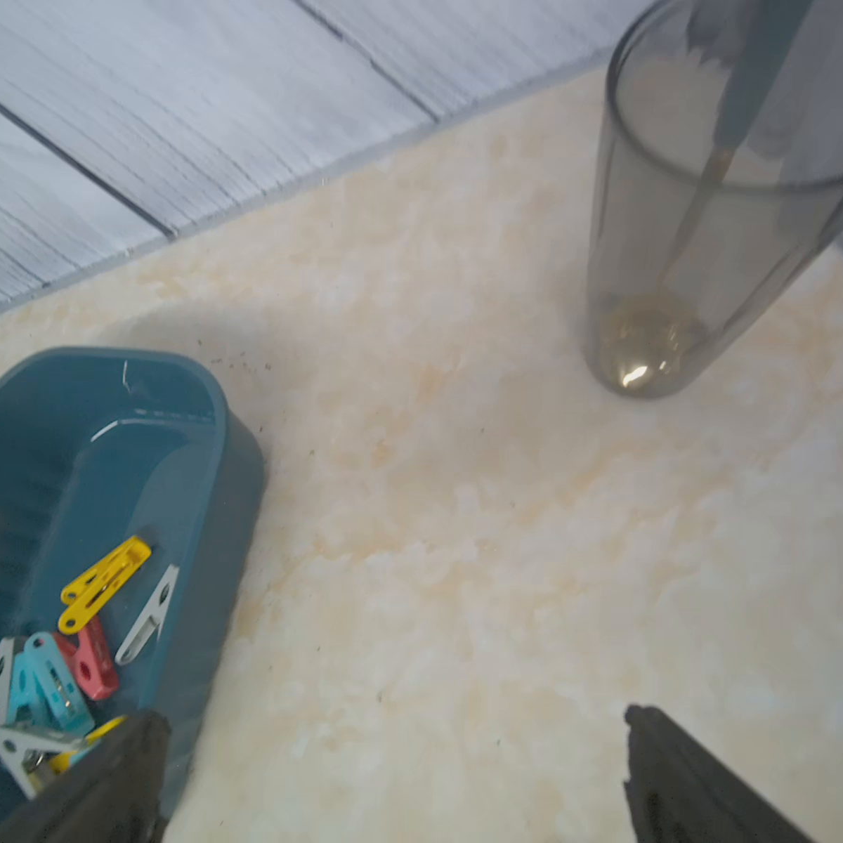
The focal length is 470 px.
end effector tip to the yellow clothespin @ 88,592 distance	260 millimeters
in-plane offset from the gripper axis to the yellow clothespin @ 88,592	left 185 millimeters, then down 109 millimeters
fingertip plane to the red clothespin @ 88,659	123 millimeters
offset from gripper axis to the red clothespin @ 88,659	left 178 millimeters, then down 133 millimeters
